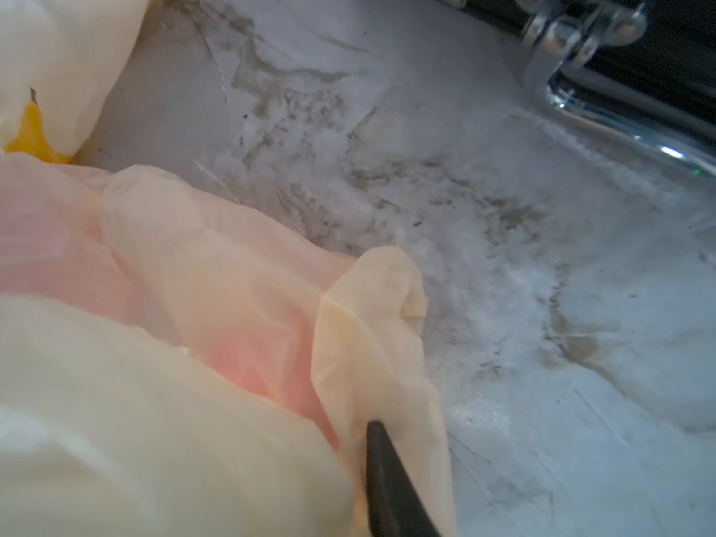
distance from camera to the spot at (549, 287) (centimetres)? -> Around 13.7 cm.
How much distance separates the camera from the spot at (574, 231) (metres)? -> 0.131 m or so.
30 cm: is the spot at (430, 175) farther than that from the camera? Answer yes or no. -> No.
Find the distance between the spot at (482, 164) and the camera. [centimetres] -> Approximately 13.4 cm.
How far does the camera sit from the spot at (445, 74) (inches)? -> Roughly 5.2 in.
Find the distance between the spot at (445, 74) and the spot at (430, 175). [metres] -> About 0.039 m apart.
